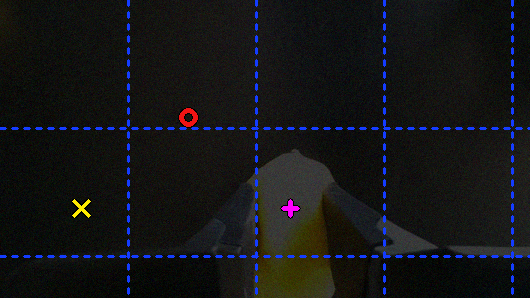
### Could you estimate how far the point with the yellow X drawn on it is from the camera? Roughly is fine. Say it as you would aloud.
Fifteen centimetres

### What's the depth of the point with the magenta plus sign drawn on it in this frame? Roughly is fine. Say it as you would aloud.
Nine centimetres

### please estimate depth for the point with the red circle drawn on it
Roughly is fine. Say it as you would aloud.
Sixteen centimetres

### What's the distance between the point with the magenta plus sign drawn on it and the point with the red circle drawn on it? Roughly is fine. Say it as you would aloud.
Nine centimetres

